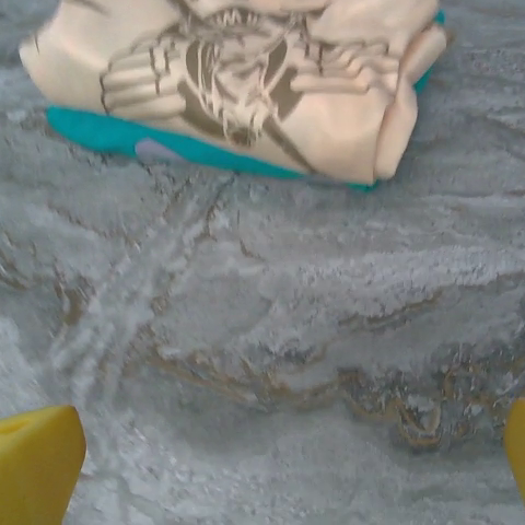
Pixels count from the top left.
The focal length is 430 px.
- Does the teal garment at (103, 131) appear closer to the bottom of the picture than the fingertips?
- No.
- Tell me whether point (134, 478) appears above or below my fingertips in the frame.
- Point (134, 478) appears below the fingertips in the frame.
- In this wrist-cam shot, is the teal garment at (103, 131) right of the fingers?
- no
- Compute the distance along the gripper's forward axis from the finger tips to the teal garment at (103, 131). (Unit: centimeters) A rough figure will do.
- The teal garment at (103, 131) is 20 centimeters ahead.
